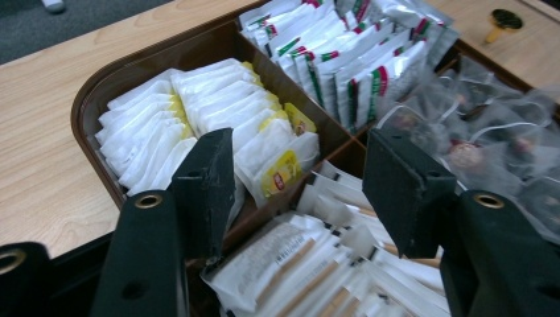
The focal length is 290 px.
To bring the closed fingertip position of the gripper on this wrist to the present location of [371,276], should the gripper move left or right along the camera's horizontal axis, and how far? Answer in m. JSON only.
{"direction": "right", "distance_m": 0.040}

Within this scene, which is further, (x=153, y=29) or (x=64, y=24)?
(x=64, y=24)

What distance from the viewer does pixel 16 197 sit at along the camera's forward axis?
0.19 meters

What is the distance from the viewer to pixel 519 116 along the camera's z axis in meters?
0.18

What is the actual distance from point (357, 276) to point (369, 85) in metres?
0.11

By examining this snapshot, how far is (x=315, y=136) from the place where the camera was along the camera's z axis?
18.9 cm

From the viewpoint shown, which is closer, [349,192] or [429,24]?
[349,192]

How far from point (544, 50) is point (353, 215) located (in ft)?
1.13

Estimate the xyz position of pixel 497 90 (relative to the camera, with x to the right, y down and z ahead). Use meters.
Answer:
(0.147, -0.046, 0.193)

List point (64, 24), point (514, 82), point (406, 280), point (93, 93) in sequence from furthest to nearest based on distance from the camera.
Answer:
point (64, 24), point (514, 82), point (93, 93), point (406, 280)

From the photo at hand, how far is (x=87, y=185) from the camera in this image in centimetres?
20.1

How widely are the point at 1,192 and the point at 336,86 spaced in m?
0.24

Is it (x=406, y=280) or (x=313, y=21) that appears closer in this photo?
(x=406, y=280)

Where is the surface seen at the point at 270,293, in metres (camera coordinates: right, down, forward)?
(-0.005, 0.062, 0.131)

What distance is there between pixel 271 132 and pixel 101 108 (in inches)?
4.26

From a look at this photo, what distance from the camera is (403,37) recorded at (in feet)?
0.68

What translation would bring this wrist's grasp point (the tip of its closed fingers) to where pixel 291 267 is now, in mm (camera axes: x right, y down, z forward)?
(1, 57, 31)

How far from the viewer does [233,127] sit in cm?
18.9

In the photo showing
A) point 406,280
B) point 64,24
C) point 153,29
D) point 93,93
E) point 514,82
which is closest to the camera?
point 406,280

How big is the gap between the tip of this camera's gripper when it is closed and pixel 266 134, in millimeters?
91

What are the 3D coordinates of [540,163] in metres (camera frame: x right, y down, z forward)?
(0.154, 0.003, 0.168)

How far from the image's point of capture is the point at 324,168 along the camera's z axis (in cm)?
16.4

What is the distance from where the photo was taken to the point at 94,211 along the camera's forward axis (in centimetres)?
19.2

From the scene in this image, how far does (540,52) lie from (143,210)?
0.43 metres

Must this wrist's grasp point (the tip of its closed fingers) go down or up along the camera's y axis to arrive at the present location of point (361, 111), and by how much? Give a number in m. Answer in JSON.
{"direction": "up", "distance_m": 0.027}

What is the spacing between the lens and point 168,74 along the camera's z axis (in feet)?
0.66

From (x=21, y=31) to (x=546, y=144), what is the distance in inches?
64.22
